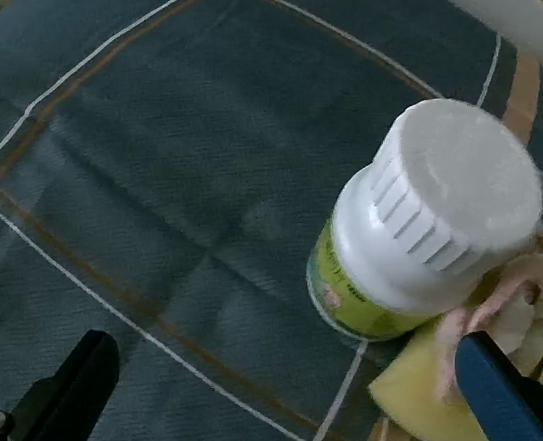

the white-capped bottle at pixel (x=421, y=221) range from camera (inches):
3.7
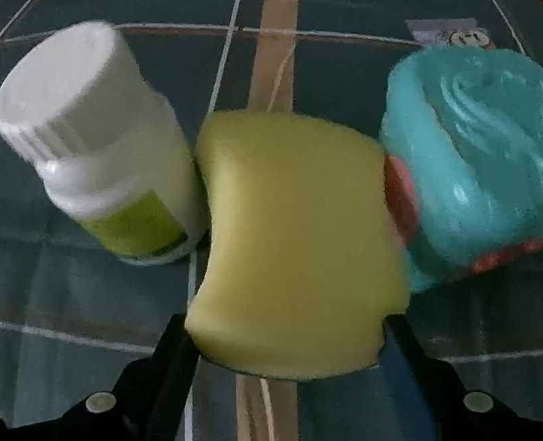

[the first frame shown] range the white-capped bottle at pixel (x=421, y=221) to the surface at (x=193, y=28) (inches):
7.7
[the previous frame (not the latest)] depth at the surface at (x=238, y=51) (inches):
8.9
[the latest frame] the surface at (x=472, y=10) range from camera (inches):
11.9
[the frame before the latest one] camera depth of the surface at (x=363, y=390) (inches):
6.4
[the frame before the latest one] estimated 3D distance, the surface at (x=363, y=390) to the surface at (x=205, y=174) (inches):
4.8
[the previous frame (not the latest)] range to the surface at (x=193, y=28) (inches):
8.9
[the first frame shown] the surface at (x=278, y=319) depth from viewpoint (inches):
6.8
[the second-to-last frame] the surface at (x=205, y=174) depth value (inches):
7.6
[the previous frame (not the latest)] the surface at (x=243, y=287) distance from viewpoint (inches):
6.9
